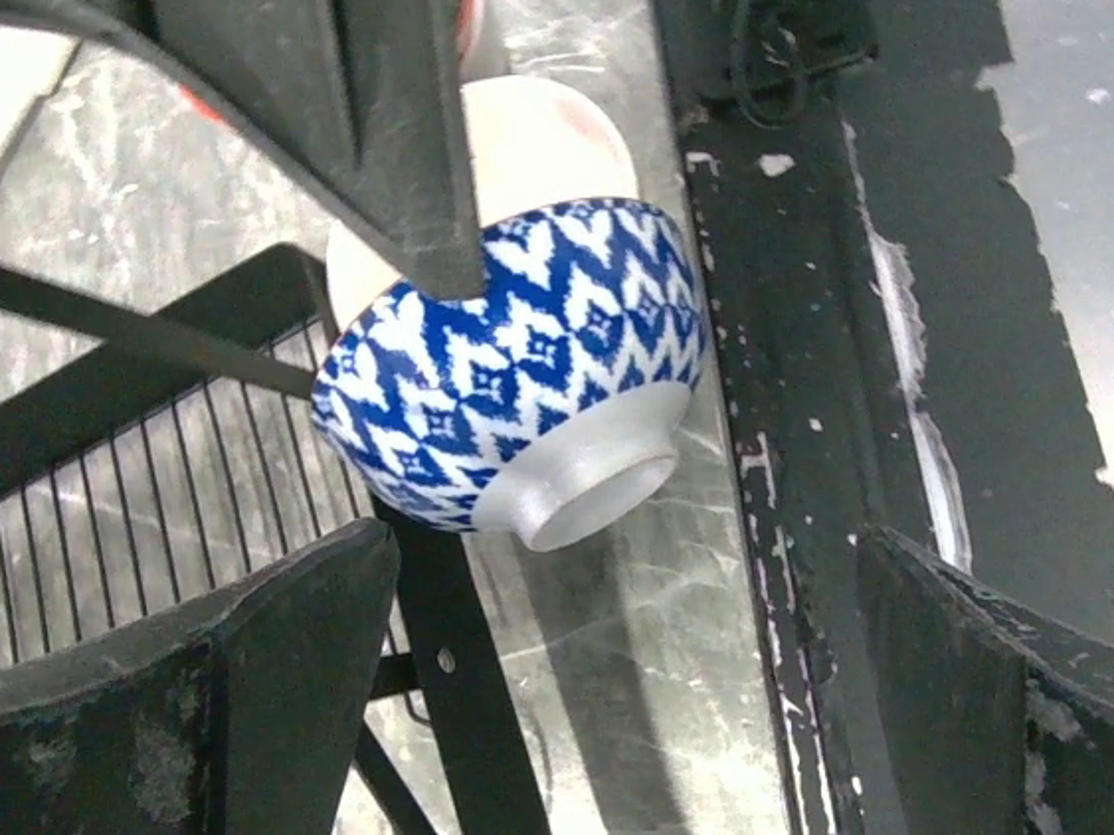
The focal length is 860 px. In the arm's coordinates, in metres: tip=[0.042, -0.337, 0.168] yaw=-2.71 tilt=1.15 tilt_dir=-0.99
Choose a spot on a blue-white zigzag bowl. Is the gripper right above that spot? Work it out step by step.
Blue-white zigzag bowl: pixel (499, 400)
Where the gripper would land: (779, 592)
Gap right in the picture ≈ -0.042 m
Gap up in the picture ≈ 0.037 m
Picture right, in the arm's axes = (cos(yaw), sin(yaw)) = (cos(-2.71), sin(-2.71)) = (-0.908, -0.418)
Picture up, in the arm's axes = (-sin(yaw), cos(yaw)) = (0.418, -0.908)
Move = gap right × picture right + gap up × picture up = -0.042 × (-0.908, -0.418) + 0.037 × (0.418, -0.908) = (0.054, -0.016) m
Target = tip + move = (0.042, -0.337) + (0.054, -0.016) = (0.096, -0.353) m
Distance to move = √(0.054² + (-0.016)²) = 0.056 m
Lined up (within 0.02 m)? 0.056 ≥ 0.02, so no
